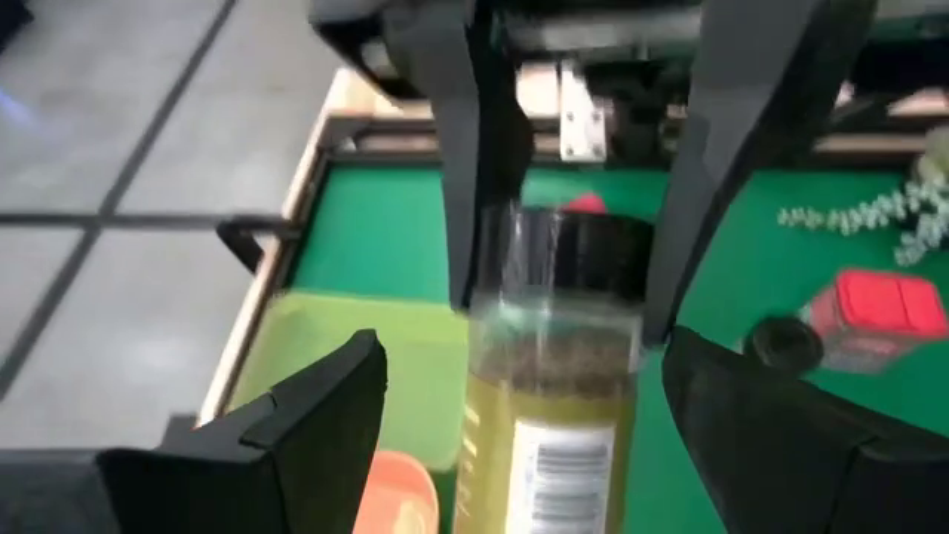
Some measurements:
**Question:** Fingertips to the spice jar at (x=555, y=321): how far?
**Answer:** 0.5 inches

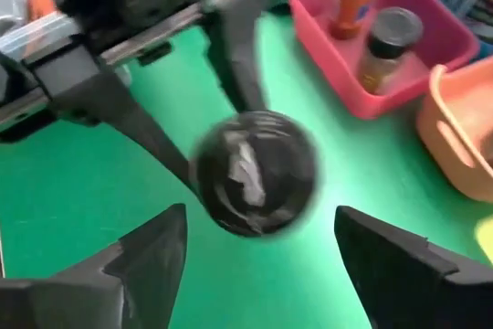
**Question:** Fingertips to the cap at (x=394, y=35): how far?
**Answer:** 9.7 inches

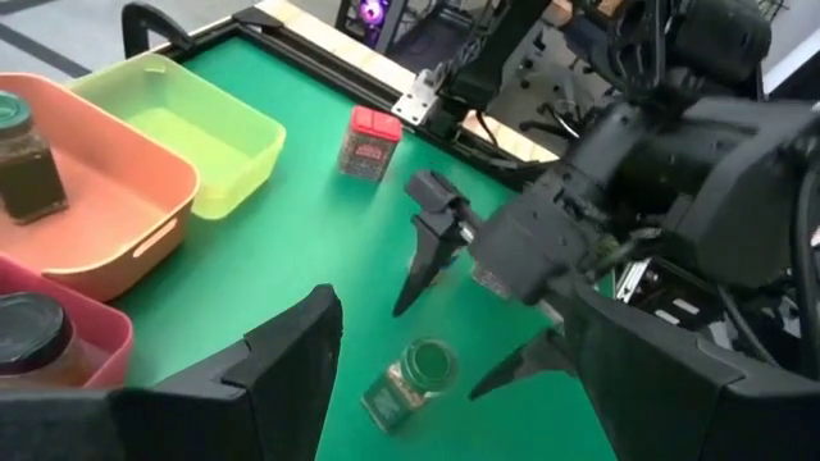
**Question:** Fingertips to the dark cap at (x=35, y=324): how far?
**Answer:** 10.3 inches

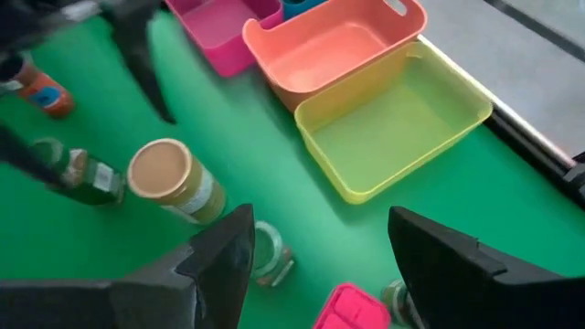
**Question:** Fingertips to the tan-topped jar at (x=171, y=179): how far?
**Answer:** 7.6 inches

